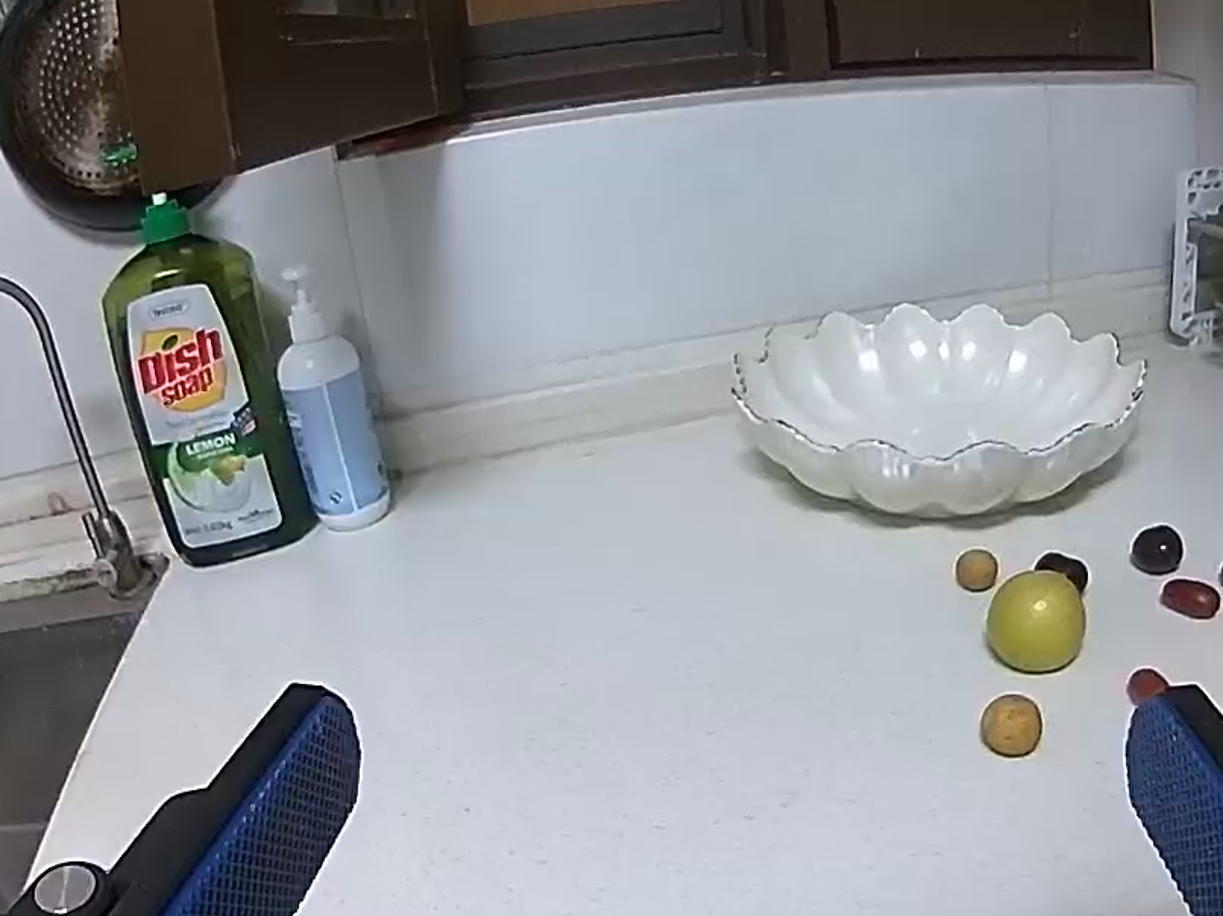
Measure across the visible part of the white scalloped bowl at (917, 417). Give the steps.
Physical size ≈ 26.9 cm
Opposite edges: (741, 410), (1137, 410)
Size in the image = 1137 - 741 = 396 px
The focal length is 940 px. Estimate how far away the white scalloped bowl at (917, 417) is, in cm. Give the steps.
Distance from the camera = focal length · physical size / size in the image = 940 · 26.9 / 396 = 63.9 cm
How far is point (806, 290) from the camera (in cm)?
76.3
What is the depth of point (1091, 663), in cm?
42.2
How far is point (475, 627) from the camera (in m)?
0.499
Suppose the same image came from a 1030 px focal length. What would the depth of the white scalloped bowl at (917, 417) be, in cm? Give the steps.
Distance from the camera = focal length · physical size / size in the image = 1030 · 26.9 / 396 = 70.0 cm
